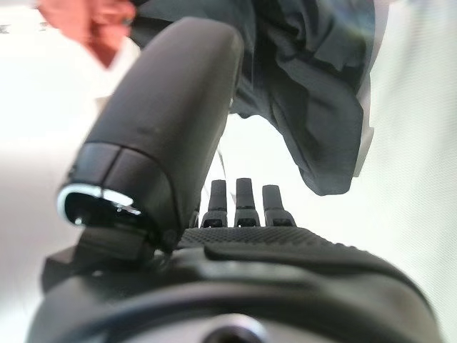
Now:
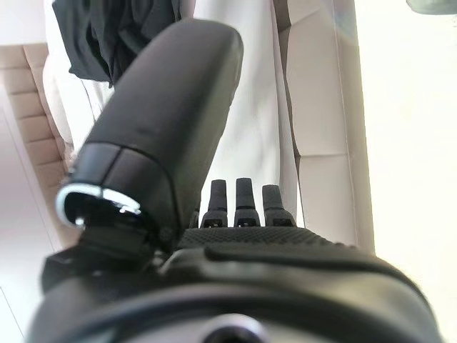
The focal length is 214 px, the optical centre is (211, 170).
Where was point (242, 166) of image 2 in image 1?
[426, 190]
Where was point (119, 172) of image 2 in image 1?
on the gripper
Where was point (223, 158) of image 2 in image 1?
[399, 182]
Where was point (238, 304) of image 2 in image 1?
on the gripper
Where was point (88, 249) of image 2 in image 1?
on the gripper
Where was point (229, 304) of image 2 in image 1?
on the gripper
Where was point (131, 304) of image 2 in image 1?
on the gripper
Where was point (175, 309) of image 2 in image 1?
on the gripper
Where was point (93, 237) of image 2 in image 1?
on the gripper
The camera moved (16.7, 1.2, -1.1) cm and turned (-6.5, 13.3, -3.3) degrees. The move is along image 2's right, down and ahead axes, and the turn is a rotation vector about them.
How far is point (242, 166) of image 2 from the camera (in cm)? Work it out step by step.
Same point in image 1: (426, 190)
Lens distortion: small
With the camera's turn undone = (426, 190) rotated by (6.5, -13.3, 3.3) degrees = (342, 173)
Disparity in x = 342 - 242 = 100 px
Pixels from centre = 342 - 211 = 131 px
Depth = (focal length × move right - pixels from centre × move ahead) / disparity = (214 × 16.7 - 131 × (-1.1)) / 100 = (3573.8 - (-144.1)) / 100 = 3717.9 / 100 = 37.2 cm
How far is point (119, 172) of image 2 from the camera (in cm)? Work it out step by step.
Same point in image 1: it moves with the camera, so can't triangulate
Depth ≈ 4.9 cm
